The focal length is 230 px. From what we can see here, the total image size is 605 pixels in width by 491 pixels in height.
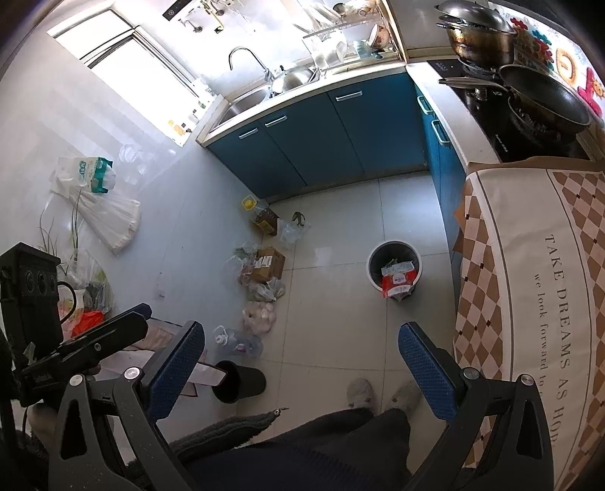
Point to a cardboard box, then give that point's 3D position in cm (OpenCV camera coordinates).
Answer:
[268, 264], at (-19.8, 6.0, 141.1)

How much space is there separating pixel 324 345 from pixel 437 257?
76.5cm

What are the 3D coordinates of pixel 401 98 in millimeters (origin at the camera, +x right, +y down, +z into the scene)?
(478, -750, 855)

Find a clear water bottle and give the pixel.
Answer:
(238, 342)

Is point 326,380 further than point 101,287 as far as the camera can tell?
Yes

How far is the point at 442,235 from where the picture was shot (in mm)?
1104

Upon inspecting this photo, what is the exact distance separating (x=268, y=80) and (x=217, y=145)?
540 millimetres

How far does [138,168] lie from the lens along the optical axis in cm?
87.6

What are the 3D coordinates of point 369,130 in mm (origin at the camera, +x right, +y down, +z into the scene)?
(368, -662, 1081)

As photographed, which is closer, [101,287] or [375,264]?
[101,287]

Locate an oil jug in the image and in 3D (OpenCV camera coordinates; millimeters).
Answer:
[260, 216], at (-274, -258, 1554)

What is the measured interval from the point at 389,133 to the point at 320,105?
400 mm

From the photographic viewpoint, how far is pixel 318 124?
108.5 centimetres

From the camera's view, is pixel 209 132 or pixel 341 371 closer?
pixel 341 371

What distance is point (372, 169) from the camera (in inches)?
53.48

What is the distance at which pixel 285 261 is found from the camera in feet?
5.039

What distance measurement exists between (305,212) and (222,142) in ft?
2.447

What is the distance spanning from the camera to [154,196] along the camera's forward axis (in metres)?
0.962

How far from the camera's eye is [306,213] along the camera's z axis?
5.321 feet

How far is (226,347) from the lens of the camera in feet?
3.780
